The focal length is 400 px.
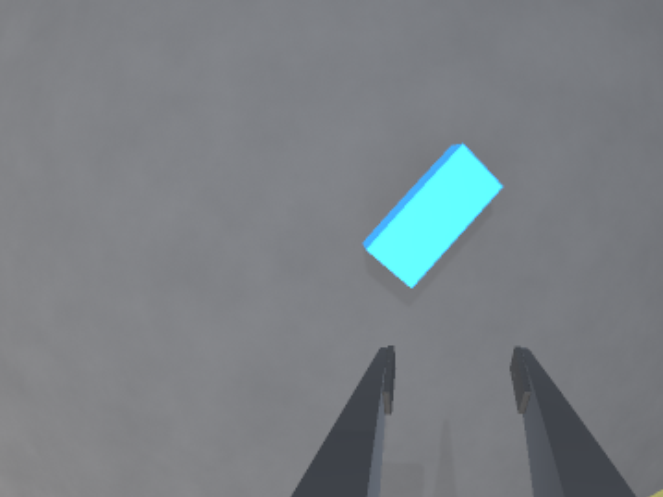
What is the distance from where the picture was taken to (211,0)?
0.217 m

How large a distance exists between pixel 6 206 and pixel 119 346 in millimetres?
137

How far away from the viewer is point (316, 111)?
0.765 ft

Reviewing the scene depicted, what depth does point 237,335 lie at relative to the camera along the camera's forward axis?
0.848ft

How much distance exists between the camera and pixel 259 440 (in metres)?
0.275

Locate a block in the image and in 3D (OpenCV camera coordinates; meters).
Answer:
(433, 215), at (0.058, -0.019, 0.223)

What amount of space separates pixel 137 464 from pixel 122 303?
14.1cm

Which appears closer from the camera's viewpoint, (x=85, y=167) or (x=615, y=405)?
(x=85, y=167)

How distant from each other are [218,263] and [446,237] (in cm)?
14.0

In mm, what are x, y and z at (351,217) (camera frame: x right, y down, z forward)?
(12, -19, 246)

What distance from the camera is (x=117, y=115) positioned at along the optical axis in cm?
22.8

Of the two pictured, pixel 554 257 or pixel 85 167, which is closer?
pixel 85 167

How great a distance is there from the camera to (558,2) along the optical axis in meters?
0.218

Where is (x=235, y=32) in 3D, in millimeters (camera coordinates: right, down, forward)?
(-65, -131, 222)

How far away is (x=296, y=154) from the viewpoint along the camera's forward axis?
238 mm

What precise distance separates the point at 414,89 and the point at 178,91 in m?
0.146

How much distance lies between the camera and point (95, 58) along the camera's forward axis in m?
0.220

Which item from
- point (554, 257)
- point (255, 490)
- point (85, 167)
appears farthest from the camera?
point (255, 490)
